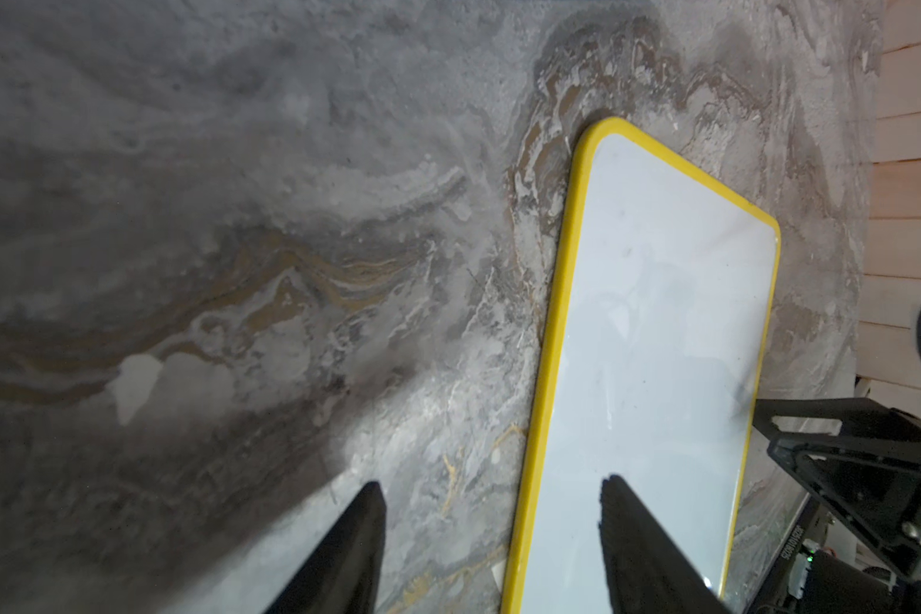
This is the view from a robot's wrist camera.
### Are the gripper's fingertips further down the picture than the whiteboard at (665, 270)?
Yes.

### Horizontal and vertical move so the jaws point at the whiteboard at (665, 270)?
Move 8.4 cm right and 0.1 cm up.

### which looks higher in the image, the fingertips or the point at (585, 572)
The fingertips are higher in the image.

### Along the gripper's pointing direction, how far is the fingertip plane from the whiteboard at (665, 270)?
Estimated 10.8 cm.

